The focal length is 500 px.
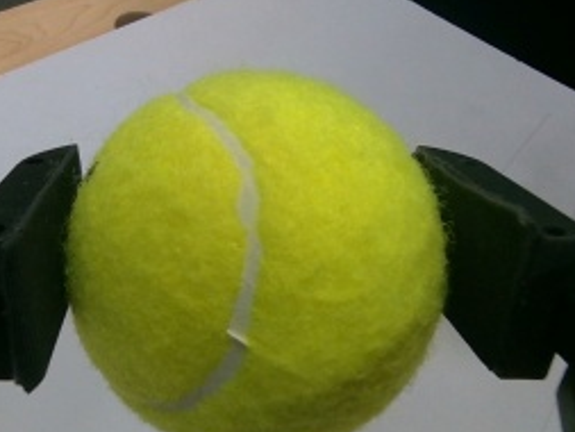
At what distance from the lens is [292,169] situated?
0.076 m

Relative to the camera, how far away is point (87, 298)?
0.267ft

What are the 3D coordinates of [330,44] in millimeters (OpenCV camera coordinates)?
(37, -155, 457)

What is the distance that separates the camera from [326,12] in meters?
0.492

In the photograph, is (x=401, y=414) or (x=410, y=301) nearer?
(x=410, y=301)

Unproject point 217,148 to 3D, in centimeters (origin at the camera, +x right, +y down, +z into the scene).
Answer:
(-1.1, -1.0, 7.6)

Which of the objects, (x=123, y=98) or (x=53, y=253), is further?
(x=123, y=98)

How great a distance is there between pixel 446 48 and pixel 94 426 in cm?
45.7

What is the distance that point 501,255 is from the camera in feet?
0.291

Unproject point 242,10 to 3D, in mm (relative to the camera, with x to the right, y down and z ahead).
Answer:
(-43, -190, 456)

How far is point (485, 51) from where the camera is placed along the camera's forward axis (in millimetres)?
522

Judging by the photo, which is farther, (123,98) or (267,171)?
(123,98)

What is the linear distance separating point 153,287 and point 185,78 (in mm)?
326

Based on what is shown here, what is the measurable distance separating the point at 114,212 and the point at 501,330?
2.67 inches

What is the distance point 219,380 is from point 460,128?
0.394 m

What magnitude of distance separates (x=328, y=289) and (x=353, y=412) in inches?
0.92

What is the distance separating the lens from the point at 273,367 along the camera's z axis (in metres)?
0.074

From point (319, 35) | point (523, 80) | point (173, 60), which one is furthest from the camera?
point (523, 80)

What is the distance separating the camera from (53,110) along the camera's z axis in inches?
12.54

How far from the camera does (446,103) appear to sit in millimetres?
445

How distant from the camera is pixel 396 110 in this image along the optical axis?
1.376 feet

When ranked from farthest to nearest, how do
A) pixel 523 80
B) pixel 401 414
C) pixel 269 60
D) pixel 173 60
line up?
1. pixel 523 80
2. pixel 269 60
3. pixel 173 60
4. pixel 401 414

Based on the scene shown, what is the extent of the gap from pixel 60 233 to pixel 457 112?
1.334 ft
